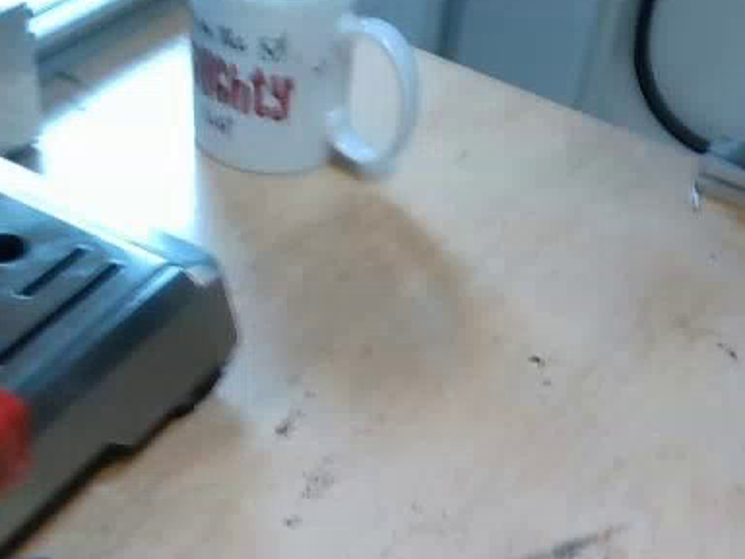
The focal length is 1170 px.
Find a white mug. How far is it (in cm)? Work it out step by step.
Location: (255, 37)
Edge pixels: (193, 46), (408, 46)
Span in pixels = 408 - 193 = 215 px
Physical span: about 10.4 cm
Distance = focal length * physical span / span in pixels = 1170 * 10.4 / 215 = 56.6 cm
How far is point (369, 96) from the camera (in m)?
0.647
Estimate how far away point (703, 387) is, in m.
0.530
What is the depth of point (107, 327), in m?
0.414
